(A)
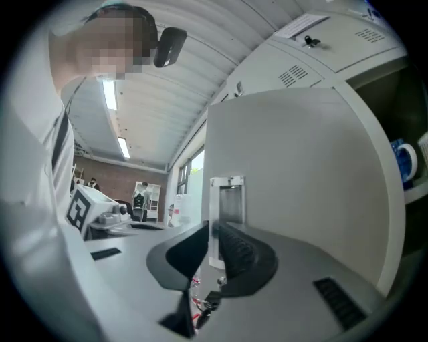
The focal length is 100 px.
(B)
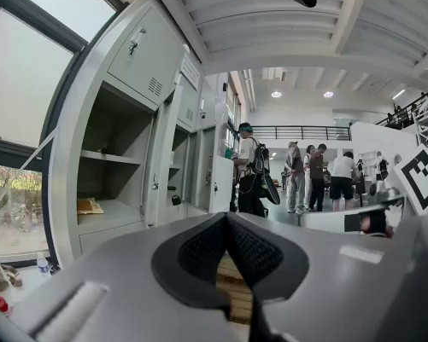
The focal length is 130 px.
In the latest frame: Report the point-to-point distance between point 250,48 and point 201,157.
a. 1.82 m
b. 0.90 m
a
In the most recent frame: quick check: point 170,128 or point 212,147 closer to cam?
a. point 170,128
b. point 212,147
a
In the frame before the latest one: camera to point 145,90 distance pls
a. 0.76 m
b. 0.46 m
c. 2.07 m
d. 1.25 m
d
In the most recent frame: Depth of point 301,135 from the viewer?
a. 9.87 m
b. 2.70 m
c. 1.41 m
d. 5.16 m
d
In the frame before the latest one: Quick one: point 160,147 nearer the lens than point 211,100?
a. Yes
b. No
b
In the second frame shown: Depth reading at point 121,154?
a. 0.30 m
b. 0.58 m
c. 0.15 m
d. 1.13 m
b
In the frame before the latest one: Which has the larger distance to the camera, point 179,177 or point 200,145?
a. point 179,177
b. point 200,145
a
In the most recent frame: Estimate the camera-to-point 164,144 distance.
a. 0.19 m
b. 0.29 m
b
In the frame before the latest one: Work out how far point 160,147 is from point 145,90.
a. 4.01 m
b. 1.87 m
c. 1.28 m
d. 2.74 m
b
